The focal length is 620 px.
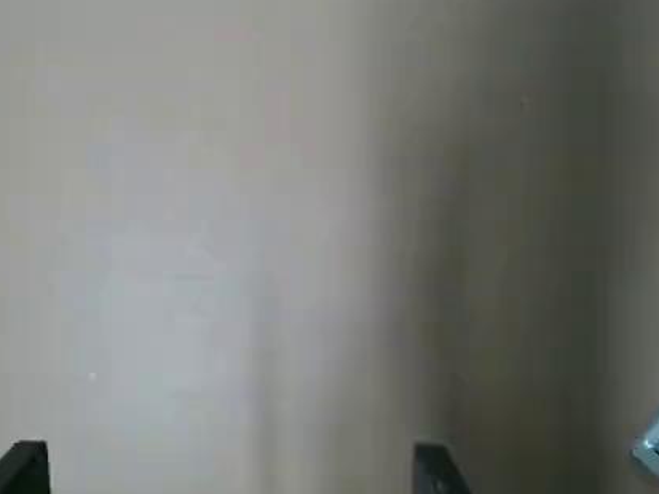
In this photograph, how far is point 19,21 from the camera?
569 mm

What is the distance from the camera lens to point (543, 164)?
622mm

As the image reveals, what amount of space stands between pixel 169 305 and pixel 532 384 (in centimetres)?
37.8

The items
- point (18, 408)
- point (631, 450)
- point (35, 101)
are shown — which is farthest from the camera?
point (631, 450)

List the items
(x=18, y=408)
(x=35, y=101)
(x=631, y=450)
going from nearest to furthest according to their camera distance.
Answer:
(x=35, y=101) → (x=18, y=408) → (x=631, y=450)

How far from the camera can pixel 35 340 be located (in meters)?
0.609

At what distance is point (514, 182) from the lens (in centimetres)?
62.3

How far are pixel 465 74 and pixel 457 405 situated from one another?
1.085 ft

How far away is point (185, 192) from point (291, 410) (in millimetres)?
248

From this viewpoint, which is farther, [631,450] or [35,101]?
[631,450]

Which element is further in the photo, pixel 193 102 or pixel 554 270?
pixel 554 270

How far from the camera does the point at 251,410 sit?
0.634m

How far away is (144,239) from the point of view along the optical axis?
60.4cm

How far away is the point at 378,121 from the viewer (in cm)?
60.6

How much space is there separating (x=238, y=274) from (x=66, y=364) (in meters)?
0.203

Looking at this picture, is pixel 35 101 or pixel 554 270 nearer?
pixel 35 101

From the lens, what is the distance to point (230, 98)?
59.3 cm

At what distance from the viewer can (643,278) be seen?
0.644 m

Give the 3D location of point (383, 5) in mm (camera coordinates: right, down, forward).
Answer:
(50, -228, 592)

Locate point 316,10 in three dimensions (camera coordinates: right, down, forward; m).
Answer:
(-0.013, -0.224, 0.588)

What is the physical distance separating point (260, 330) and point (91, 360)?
0.584 ft

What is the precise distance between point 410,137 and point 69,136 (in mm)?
333

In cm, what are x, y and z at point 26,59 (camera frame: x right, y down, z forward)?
(-29.4, -18.2, 57.4)
